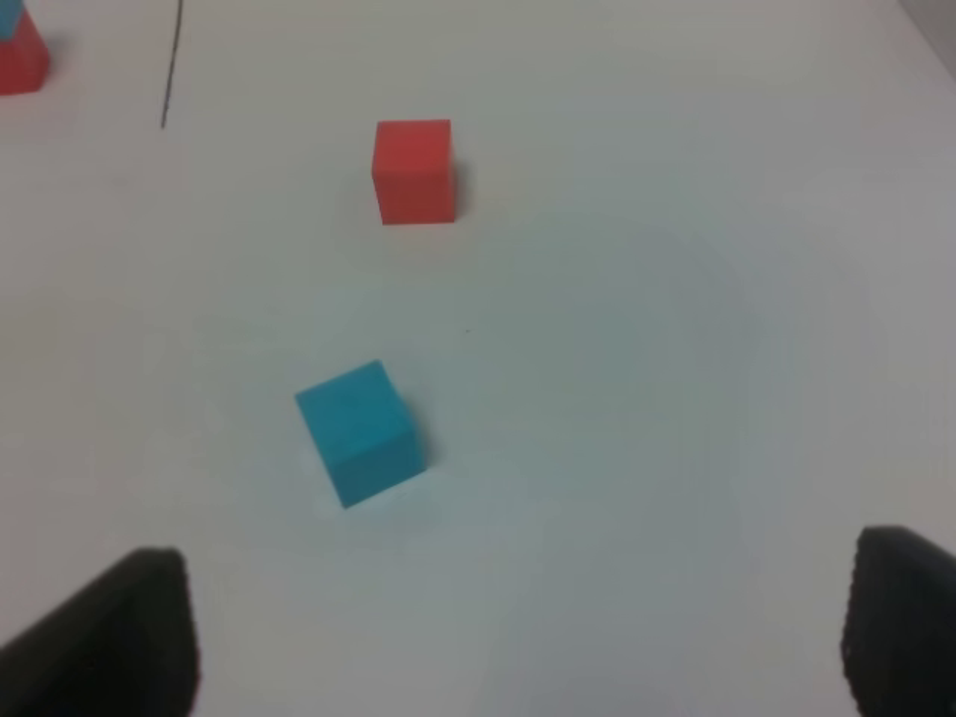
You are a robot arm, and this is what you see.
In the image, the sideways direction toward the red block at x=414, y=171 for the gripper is left.
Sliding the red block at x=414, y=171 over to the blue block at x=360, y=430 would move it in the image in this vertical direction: down.
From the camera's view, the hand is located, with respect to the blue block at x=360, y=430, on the right.
